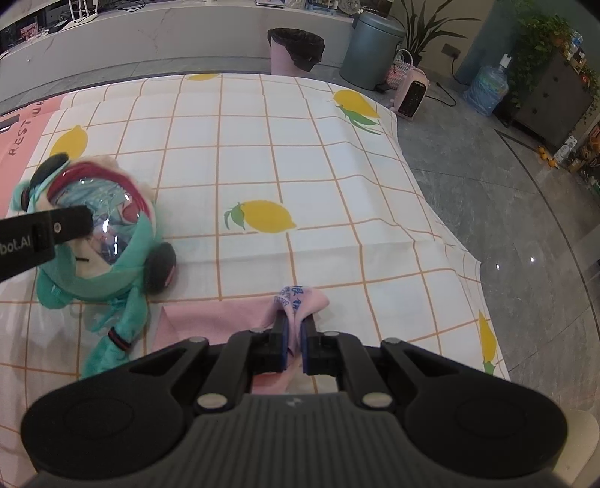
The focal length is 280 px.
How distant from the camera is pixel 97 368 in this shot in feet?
0.395

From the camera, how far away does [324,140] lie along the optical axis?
0.868ft

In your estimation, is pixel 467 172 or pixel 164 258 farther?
pixel 467 172

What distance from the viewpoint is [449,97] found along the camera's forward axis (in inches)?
62.72

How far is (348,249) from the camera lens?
7.93 inches

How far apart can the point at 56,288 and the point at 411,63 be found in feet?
5.779

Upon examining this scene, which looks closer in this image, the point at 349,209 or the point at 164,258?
the point at 164,258

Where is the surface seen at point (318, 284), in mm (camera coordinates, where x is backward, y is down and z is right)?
(-186, 21, 15)

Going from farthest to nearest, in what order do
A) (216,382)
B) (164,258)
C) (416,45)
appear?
(416,45), (164,258), (216,382)

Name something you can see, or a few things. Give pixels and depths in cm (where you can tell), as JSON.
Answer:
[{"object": "pink cloth", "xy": [217, 319], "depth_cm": 15.6}, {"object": "pink bin", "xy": [296, 53], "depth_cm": 92.0}, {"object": "grey bin", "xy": [371, 53], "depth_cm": 107.4}, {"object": "water bottle", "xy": [488, 90]}, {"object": "pink heater", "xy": [413, 94], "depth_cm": 103.9}]

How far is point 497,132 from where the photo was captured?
156.3 centimetres

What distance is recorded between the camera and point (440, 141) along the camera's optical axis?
117.1 centimetres

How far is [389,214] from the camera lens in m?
0.228

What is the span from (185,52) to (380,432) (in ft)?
5.162

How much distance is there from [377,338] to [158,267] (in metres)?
0.144

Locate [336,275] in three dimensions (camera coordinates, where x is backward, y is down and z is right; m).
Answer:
(-0.191, 0.015, 0.028)

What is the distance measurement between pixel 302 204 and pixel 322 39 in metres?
1.148

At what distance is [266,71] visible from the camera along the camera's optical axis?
1.139 meters
